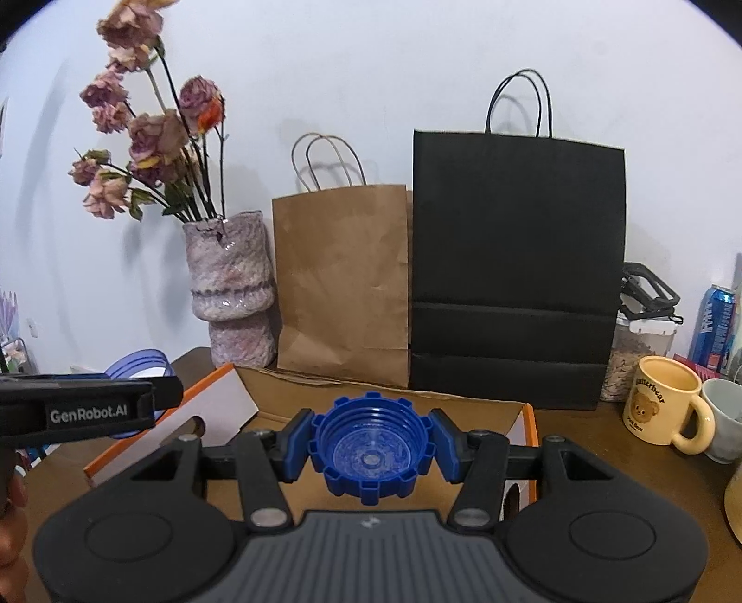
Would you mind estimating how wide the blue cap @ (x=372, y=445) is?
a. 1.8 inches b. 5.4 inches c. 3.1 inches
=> a
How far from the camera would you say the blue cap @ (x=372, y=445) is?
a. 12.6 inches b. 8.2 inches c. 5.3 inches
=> c
